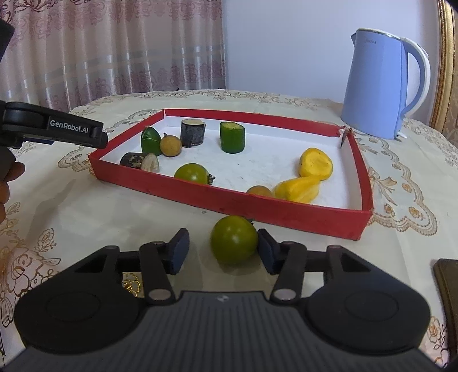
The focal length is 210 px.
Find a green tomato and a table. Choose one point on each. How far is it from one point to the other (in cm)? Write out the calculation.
Green tomato: pixel (234, 239), depth ≈ 13.4 cm
Table: pixel (114, 212), depth ≈ 19.9 cm
Gap in the image plane ≈ 11.8 cm
Depth gap = 19.9 - 13.4 = 6.5 cm
Total distance = sqrt(gap in the image plane^2 + depth gap^2) = sqrt(11.8^2 + 6.5^2) = 13.5 cm
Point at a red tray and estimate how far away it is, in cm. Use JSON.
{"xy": [229, 202], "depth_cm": 18.0}
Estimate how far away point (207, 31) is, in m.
1.097
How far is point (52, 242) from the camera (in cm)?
15.8
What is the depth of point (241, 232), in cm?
13.6
